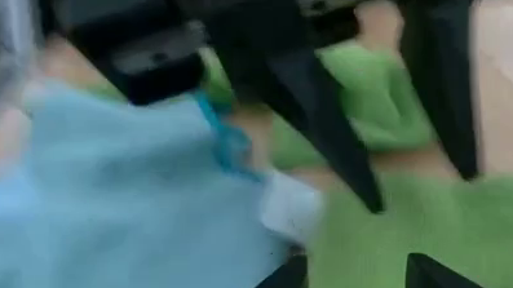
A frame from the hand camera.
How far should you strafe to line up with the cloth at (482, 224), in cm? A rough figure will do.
For the cloth at (482, 224): 7 centimeters to the right.

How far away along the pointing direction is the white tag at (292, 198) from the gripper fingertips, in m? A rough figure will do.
Still 0.11 meters.

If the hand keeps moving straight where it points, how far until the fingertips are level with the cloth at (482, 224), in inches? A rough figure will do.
About 3 inches along the axis.

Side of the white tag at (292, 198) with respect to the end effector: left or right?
The answer is left.

